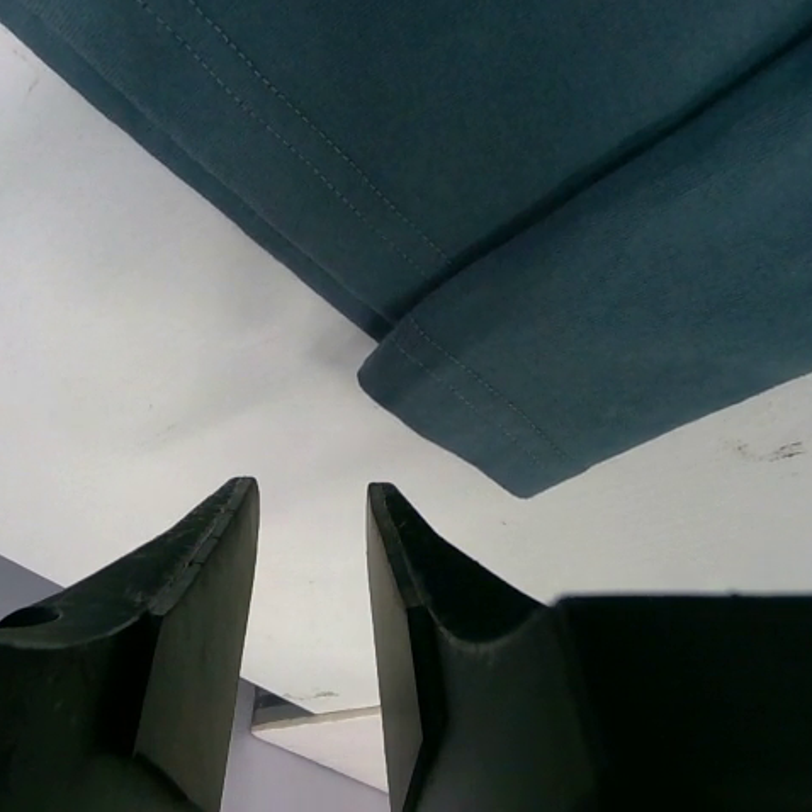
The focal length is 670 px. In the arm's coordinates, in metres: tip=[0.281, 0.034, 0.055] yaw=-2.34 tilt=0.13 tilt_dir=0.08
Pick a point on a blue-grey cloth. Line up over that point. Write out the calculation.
Blue-grey cloth: pixel (541, 191)
Going straight down, the gripper lands at: (330, 372)
Offset right in the picture ≈ 0.043 m
Offset up in the picture ≈ 0.058 m
Picture right, in the arm's axes = (cos(yaw), sin(yaw)) = (cos(-2.34), sin(-2.34)) = (-0.696, -0.718)
Picture up, in the arm's axes = (-sin(yaw), cos(yaw)) = (0.718, -0.696)
Move = offset right × picture right + offset up × picture up = 0.043 × (-0.696, -0.718) + 0.058 × (0.718, -0.696) = (0.012, -0.071) m
Goal = tip + move = (0.281, 0.034) + (0.012, -0.071) = (0.293, -0.037) m
Length of the move = √(0.012² + (-0.071)²) = 0.072 m
Lined up to begin with (within 0.02 m)? 0.072 ≥ 0.02, so no
